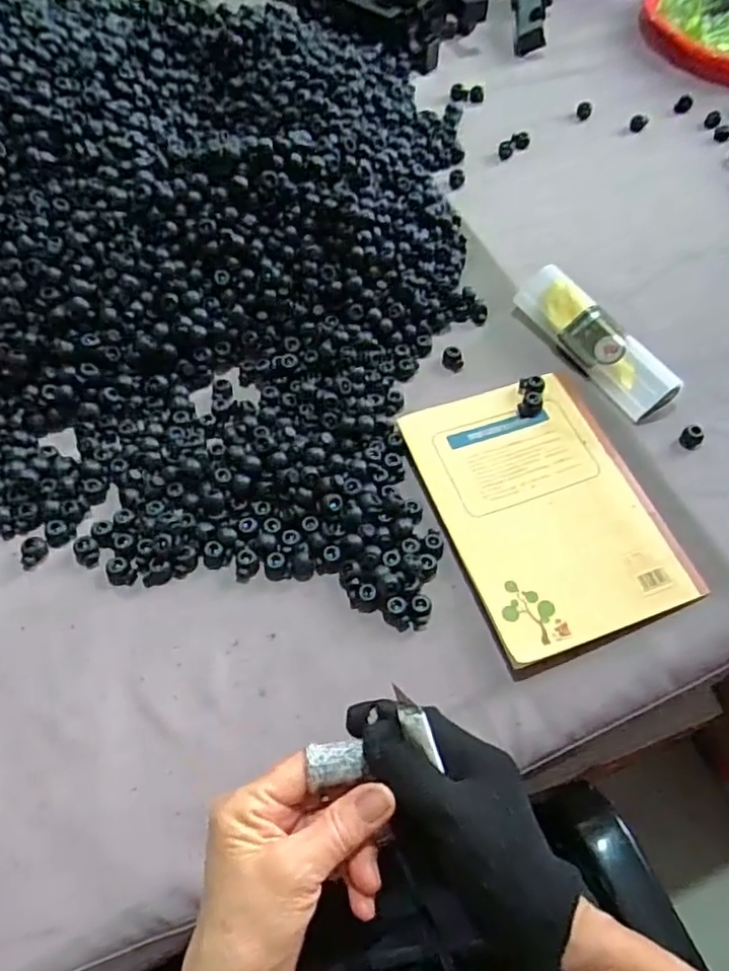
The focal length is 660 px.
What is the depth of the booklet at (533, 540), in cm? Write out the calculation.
Endpoints: (487, 391), (608, 637)
Real size ≈ 19.4 cm
Size in the image = √((608 − 487)² + (637 − 391)²) = 274 px
Distance = focal length × real size / size in the image = 660 × 19.4 / 274 = 46.7 cm
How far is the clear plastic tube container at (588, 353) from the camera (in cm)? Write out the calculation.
Endpoints: (529, 278), (662, 407)
Real size ≈ 14.7 cm
Size in the image = √((662 − 529)² + (407 − 278)²) = 185 px
Distance = focal length × real size / size in the image = 660 × 14.7 / 185 = 52.4 cm
